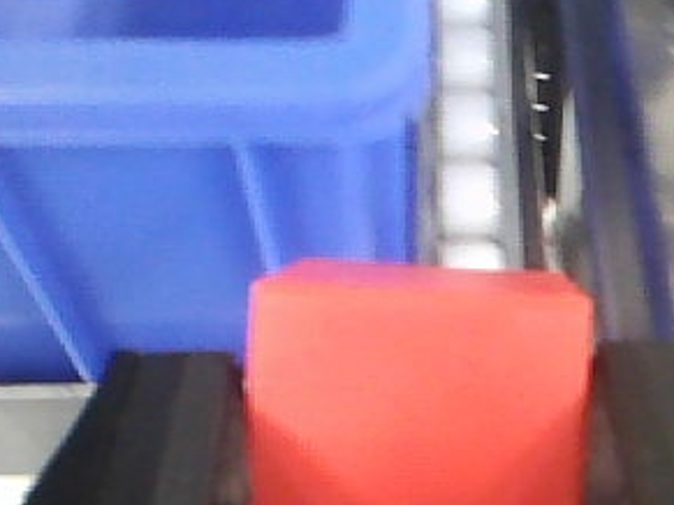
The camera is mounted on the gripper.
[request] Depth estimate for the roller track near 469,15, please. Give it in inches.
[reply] roughly 19.9 inches
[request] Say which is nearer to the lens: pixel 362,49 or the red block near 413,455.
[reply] the red block near 413,455
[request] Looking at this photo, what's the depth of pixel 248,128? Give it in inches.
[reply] roughly 10.5 inches
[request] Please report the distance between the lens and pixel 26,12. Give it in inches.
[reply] roughly 20.2 inches
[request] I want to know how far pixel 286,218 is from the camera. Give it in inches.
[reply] roughly 12.3 inches
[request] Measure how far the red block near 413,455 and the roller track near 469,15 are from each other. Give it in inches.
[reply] roughly 16.4 inches
